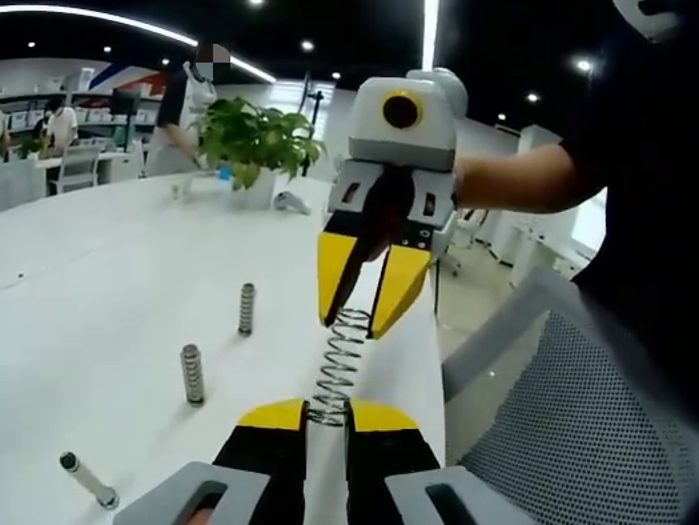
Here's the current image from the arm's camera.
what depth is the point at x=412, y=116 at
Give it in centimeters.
16.2 cm.
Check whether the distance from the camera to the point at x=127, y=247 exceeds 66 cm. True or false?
False.
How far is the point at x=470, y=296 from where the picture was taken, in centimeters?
276.8 cm.
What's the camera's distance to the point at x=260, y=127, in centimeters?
68.9 cm.
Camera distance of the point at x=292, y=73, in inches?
172.7 in.
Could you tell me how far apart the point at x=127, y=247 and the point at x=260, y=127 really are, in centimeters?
48.7 cm.
